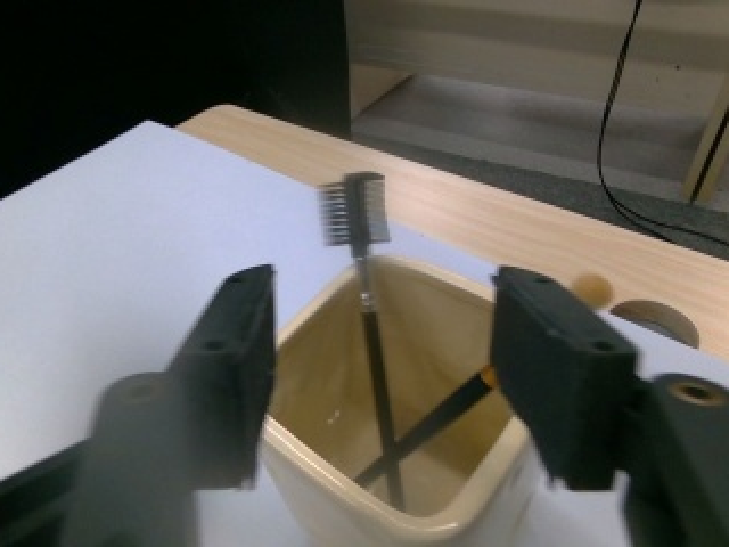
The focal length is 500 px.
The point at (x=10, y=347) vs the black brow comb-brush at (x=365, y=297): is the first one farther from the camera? Yes
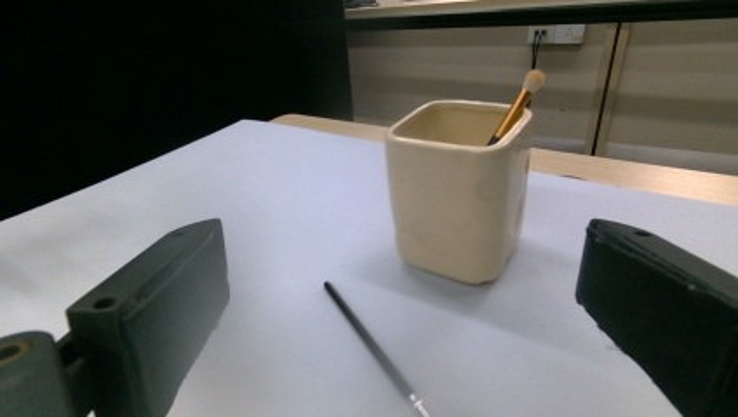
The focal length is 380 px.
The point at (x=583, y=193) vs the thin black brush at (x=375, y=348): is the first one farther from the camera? Yes
